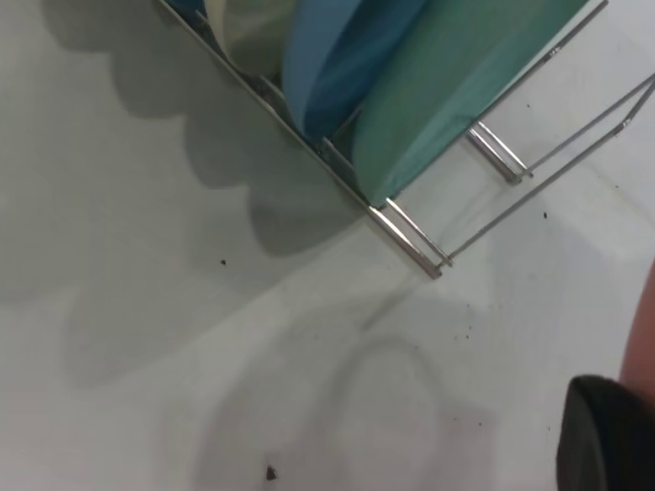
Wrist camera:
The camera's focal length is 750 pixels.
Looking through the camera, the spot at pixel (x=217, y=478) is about two hundred fifty-one millimetres away.
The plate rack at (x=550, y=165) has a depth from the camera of four hundred ten millimetres.
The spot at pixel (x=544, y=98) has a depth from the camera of four hundred thirty-two millimetres.
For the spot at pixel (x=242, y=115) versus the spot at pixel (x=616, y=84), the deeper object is the spot at pixel (x=616, y=84).
